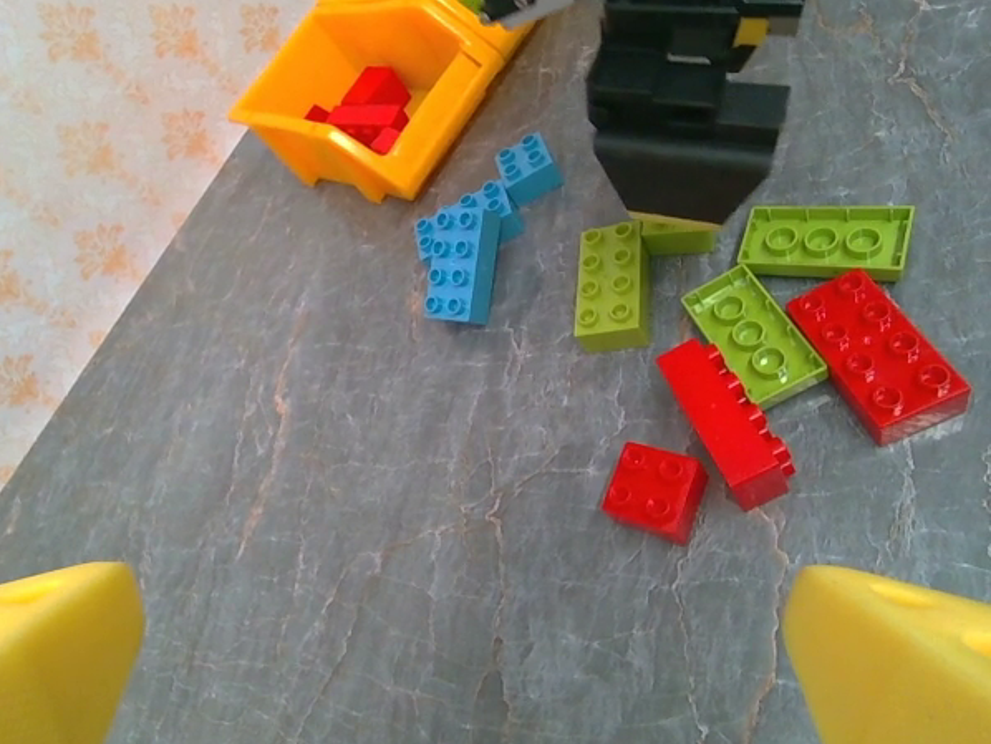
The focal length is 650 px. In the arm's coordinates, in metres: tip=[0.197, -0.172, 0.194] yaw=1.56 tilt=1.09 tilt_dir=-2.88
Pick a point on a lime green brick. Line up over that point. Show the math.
Lime green brick: pixel (768, 352)
Going straight down, the gripper lands at: (714, 699)
Offset right in the image ≈ 0.050 m
Offset up in the image ≈ 0.127 m
Image right, in the arm's axes = (cos(yaw), sin(yaw)) = (cos(1.56), sin(1.56)) = (0.011, 1.000)
Image up, in the arm's axes = (-sin(yaw), cos(yaw)) = (-1.000, 0.011)
Move = offset right × image right + offset up × image up = 0.050 × (0.011, 1.000) + 0.127 × (-1.000, 0.011) = (-0.126, 0.051) m
Target = tip + move = (0.197, -0.172) + (-0.126, 0.051) = (0.071, -0.121) m
Length of the move = √((-0.126)² + 0.051²) = 0.136 m
Lined up already (within 0.02 m)? 0.136 ≥ 0.02, so no
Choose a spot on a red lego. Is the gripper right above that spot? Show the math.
Red lego: pixel (889, 375)
Going straight down, the gripper lands at: (714, 699)
Offset right in the image ≈ 0.086 m
Offset up in the image ≈ 0.101 m
Image right, in the arm's axes = (cos(yaw), sin(yaw)) = (cos(1.56), sin(1.56)) = (0.011, 1.000)
Image up, in the arm's axes = (-sin(yaw), cos(yaw)) = (-1.000, 0.011)
Move = offset right × image right + offset up × image up = 0.086 × (0.011, 1.000) + 0.101 × (-1.000, 0.011) = (-0.100, 0.087) m
Target = tip + move = (0.197, -0.172) + (-0.100, 0.087) = (0.097, -0.085) m
Length of the move = √((-0.100)² + 0.087²) = 0.133 m
Lined up (within 0.02 m)? 0.133 ≥ 0.02, so no
